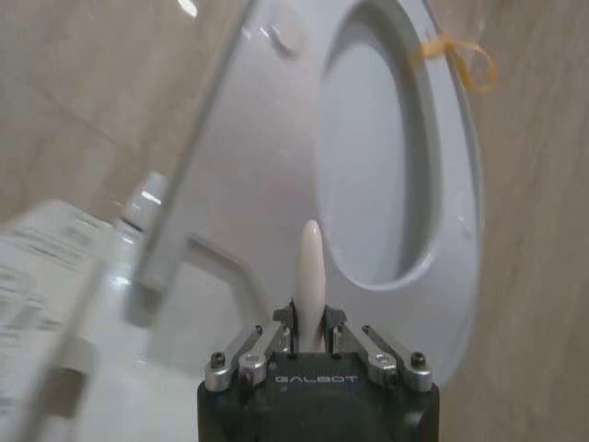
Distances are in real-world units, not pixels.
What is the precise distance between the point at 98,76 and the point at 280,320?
1.716 feet

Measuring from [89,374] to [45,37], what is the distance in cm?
46.9

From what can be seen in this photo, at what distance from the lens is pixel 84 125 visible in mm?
508

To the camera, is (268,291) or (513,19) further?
(513,19)

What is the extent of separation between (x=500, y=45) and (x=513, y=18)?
0.066 m

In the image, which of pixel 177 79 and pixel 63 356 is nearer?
pixel 63 356

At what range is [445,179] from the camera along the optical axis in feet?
1.336

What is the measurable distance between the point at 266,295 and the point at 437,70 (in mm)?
370

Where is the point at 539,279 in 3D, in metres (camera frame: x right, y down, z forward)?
(0.501, 0.084, 0.613)

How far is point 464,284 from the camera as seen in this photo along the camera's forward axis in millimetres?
398

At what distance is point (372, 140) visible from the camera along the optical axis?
1.398 ft

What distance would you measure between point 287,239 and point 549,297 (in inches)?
23.53

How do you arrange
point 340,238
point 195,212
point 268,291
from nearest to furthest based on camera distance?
point 195,212, point 268,291, point 340,238

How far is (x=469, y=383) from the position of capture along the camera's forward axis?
0.655 meters

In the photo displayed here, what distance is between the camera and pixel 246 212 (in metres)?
0.278

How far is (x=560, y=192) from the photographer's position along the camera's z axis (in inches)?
25.08

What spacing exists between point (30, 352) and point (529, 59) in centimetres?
107.0

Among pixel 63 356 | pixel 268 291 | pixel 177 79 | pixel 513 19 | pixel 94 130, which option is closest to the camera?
pixel 63 356

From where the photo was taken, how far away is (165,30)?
55.9cm

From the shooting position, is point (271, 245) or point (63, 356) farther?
point (271, 245)

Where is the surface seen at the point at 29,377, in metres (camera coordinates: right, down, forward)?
(-0.126, 0.054, 0.142)

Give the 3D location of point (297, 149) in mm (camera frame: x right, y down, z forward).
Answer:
(0, -54, 284)

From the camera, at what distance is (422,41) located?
442mm
